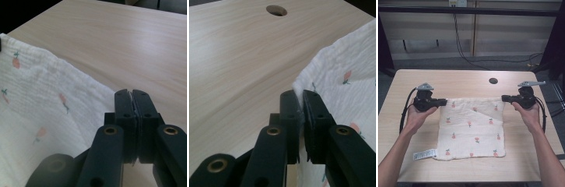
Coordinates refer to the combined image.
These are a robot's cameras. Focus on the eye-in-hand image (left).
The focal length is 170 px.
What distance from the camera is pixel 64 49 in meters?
0.390

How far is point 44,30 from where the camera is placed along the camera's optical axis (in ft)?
1.595

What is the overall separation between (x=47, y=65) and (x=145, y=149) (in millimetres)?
191

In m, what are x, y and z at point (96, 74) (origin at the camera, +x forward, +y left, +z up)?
(0.302, -0.006, 0.034)

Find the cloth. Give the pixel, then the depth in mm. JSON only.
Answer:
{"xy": [32, 90], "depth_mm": 263}

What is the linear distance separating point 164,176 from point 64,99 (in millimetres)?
180

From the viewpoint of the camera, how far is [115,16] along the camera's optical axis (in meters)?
0.420

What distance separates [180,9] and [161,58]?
1.686m

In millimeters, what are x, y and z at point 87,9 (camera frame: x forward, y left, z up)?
(499, 16, 247)

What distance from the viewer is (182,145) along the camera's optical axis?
0.058 metres

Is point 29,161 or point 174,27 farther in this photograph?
point 174,27

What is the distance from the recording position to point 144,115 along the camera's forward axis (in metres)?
0.080

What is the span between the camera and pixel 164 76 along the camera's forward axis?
24.9 cm

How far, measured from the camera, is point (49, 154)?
0.229 metres

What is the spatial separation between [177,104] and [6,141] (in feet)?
0.830

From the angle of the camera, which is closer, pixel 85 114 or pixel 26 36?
pixel 85 114

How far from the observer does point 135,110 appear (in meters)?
0.086

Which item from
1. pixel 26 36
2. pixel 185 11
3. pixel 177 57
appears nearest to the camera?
pixel 177 57
